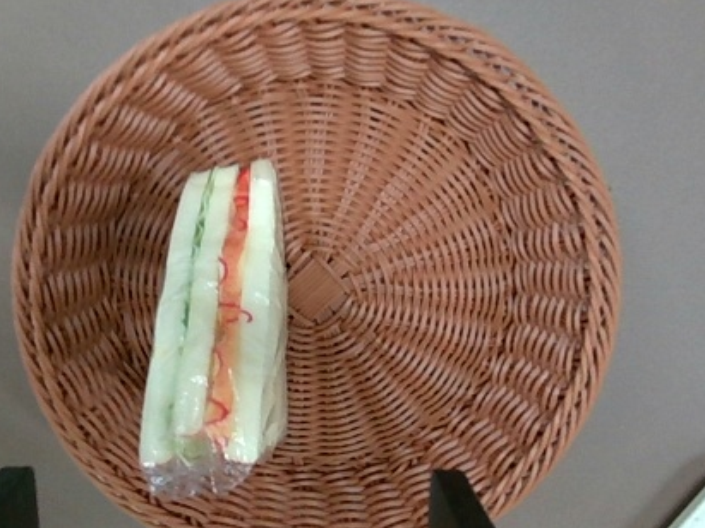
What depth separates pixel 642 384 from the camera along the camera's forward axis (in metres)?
0.403

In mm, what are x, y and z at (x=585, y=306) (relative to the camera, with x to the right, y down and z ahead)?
(112, 20, 334)

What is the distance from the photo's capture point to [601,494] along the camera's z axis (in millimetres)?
416

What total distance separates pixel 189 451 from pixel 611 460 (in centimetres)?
27.3

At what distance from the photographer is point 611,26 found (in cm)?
35.9

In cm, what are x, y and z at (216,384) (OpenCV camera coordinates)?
(-5.5, 4.9, 26.4)

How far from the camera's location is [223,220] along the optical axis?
0.304 metres

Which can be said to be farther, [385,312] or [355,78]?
[385,312]

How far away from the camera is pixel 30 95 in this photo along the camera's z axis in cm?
33.9

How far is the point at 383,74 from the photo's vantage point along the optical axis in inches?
13.15

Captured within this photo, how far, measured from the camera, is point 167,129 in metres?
0.332

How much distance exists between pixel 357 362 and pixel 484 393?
0.073m

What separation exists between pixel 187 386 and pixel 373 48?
17.6 centimetres

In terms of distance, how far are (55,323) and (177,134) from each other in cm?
11.4

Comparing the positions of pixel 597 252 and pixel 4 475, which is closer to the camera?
pixel 4 475

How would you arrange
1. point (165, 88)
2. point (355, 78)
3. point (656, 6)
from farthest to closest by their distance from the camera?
point (656, 6), point (355, 78), point (165, 88)

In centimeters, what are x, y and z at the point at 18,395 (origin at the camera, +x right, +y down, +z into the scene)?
(-19.6, 7.7, 37.2)

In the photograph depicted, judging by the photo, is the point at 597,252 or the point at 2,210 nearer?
the point at 597,252

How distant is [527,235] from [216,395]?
0.611ft

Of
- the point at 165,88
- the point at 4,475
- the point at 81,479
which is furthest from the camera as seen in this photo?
the point at 81,479

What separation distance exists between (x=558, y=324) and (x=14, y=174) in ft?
0.979

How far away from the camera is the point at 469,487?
138mm

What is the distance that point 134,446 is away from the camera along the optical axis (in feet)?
1.130
